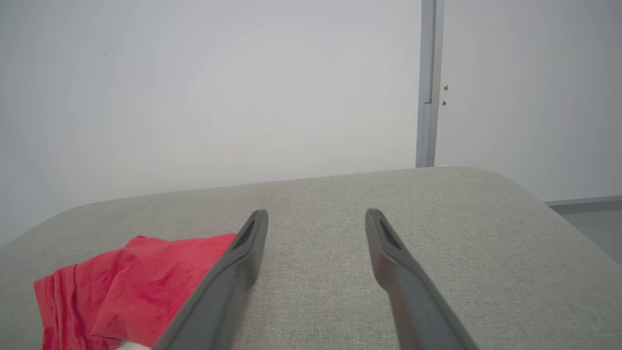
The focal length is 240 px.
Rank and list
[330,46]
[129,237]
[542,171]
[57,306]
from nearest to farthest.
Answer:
[57,306], [129,237], [330,46], [542,171]

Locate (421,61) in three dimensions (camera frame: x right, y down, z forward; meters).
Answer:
(0.267, -0.272, 0.557)

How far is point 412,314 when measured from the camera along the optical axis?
6.1 cm

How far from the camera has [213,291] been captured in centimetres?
6.6

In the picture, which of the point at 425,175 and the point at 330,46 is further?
the point at 330,46

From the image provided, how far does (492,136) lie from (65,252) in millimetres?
1020

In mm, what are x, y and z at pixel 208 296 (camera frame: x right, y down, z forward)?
(-27, 33, 65)

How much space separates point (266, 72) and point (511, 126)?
0.696 meters

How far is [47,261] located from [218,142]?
1.390 ft

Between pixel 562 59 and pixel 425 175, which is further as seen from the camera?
pixel 562 59

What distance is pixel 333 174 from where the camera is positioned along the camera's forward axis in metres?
0.693

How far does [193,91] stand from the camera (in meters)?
0.620

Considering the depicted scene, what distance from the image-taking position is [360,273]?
25.5 centimetres

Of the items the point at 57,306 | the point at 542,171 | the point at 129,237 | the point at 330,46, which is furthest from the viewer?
the point at 542,171

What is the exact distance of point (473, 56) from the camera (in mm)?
587

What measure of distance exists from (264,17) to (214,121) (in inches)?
11.37

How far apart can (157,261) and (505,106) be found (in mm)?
850

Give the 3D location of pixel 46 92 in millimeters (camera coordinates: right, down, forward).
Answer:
(-750, -239, 645)

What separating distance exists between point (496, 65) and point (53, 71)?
3.880 ft

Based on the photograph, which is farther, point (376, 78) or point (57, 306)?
point (376, 78)

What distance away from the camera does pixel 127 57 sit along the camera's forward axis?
23.20 inches

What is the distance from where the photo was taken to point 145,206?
501 millimetres

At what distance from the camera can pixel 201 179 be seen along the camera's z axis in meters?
0.736
